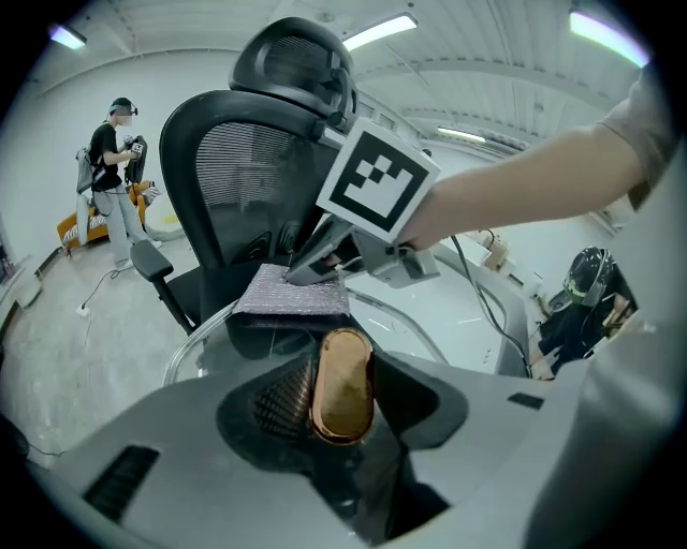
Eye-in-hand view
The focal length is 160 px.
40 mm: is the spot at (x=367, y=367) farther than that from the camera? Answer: Yes
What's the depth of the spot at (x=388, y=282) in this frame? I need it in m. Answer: Maybe 0.180 m.
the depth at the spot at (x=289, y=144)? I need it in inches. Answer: The spot at (x=289, y=144) sits about 8.6 in away.
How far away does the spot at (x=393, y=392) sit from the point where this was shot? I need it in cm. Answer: Maybe 7.2 cm.
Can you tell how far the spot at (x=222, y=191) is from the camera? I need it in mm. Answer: About 186 mm from the camera.
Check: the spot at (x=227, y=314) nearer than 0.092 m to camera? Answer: No
